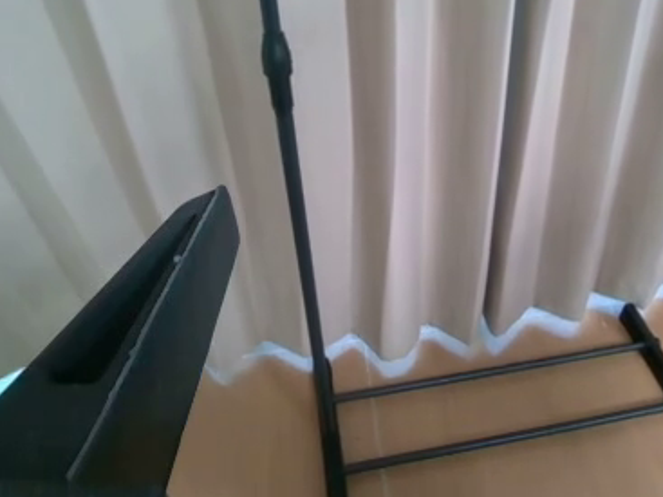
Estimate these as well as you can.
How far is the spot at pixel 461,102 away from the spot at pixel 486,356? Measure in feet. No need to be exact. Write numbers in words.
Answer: Two feet.
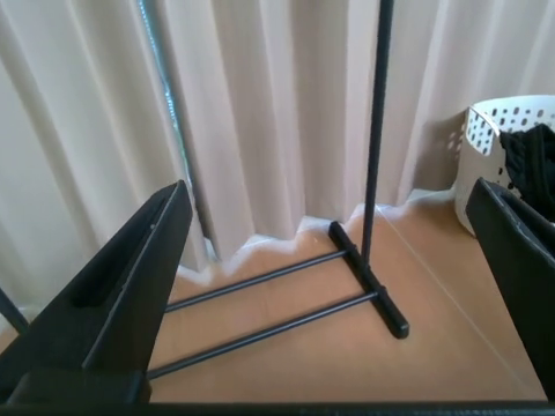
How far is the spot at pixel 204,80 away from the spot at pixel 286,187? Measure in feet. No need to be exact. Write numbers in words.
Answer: One foot.
